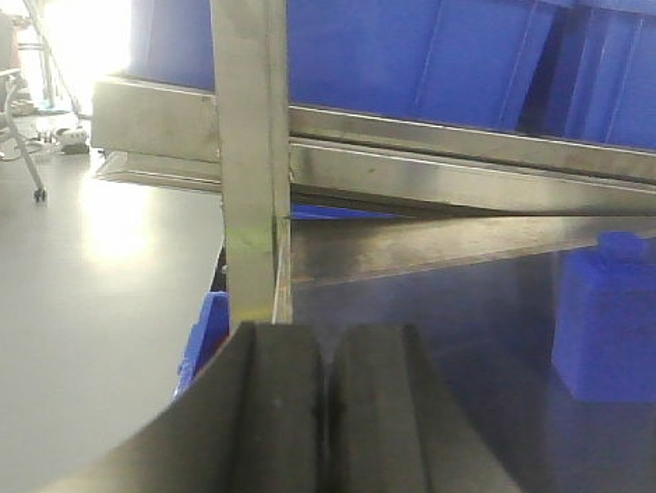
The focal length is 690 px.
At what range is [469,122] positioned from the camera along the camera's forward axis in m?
0.77

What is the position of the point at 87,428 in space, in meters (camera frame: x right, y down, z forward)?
(-0.540, 0.406, 1.560)

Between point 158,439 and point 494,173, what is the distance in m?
0.62

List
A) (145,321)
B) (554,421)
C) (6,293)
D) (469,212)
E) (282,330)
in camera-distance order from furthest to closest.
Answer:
(6,293) > (145,321) > (469,212) > (554,421) > (282,330)

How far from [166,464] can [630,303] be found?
0.33 m

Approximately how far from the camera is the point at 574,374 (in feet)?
1.26

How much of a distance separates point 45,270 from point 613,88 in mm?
2093

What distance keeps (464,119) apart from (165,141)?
0.33 meters

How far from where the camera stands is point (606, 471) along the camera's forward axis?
0.33 meters

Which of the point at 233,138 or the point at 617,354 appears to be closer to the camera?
the point at 617,354

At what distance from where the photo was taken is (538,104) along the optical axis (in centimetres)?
80.2

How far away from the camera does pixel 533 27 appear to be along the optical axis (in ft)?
2.42

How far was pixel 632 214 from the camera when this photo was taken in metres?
0.69

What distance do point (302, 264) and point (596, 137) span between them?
1.236 ft

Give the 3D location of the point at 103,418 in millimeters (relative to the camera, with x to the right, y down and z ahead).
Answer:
(-515, 393, 1596)

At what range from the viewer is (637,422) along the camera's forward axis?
36.6 cm

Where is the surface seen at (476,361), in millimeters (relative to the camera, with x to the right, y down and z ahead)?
(88, 68, 417)

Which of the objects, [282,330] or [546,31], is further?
[546,31]

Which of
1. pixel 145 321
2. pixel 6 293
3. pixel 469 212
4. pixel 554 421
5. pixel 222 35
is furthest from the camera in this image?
pixel 6 293

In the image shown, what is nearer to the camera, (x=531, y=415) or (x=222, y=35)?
(x=531, y=415)

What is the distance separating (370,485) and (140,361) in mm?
1850

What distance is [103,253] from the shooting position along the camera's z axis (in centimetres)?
250.9

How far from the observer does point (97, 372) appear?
5.823 feet
